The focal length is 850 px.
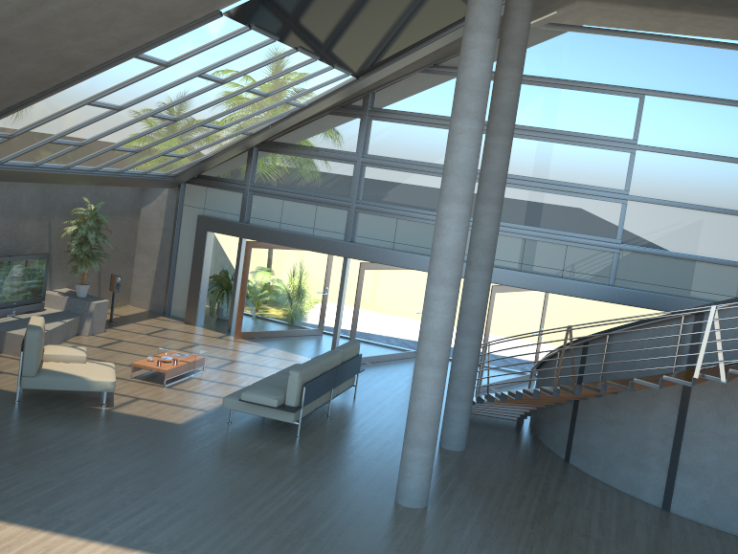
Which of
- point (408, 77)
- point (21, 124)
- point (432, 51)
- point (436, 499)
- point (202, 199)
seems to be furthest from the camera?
point (202, 199)

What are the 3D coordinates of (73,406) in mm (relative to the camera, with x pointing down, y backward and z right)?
(1726, -11649, -3953)

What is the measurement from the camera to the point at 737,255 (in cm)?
1455

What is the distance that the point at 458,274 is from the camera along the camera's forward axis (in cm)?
936

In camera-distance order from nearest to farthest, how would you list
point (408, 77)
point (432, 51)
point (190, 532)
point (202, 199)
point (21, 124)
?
point (190, 532) → point (21, 124) → point (432, 51) → point (408, 77) → point (202, 199)

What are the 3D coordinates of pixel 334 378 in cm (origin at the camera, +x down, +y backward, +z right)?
(149, -1261, -50)

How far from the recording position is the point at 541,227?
49.9ft

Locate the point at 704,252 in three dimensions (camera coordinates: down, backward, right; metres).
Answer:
(-0.44, -14.63, 5.90)

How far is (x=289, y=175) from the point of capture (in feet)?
55.4

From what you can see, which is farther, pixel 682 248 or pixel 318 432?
pixel 682 248

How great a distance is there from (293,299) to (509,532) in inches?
371

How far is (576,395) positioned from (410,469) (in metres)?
2.48

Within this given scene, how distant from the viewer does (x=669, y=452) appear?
10.5 metres

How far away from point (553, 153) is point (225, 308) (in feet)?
25.2

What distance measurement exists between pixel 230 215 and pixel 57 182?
12.7 feet

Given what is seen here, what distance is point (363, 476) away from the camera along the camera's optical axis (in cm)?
1043

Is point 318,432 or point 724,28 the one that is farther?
point 724,28

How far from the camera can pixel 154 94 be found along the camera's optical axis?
1181 cm

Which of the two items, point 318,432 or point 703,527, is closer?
point 703,527

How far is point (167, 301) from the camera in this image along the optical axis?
18.5 metres

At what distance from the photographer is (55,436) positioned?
10437 mm

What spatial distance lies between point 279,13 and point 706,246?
8.63m

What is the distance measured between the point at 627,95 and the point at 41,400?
1055cm
